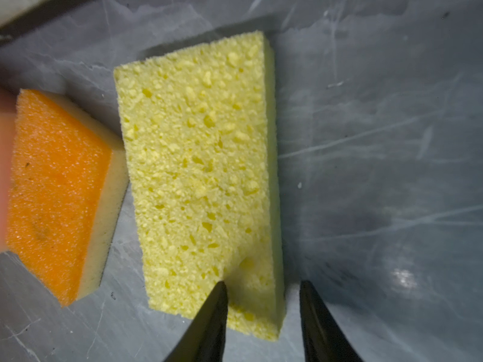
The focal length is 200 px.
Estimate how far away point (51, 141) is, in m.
0.113
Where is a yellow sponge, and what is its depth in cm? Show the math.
Location: (198, 103)
Endpoints: (191, 47), (230, 327)
Apparent size = √((230 − 191)² + (327 − 47)²) = 283 px
Physical size ≈ 12.3 cm
Depth = focal length × physical size ÷ apparent size = 200 × 12.3 ÷ 283 = 8.7 cm
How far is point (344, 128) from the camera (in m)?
0.084
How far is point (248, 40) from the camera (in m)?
0.075
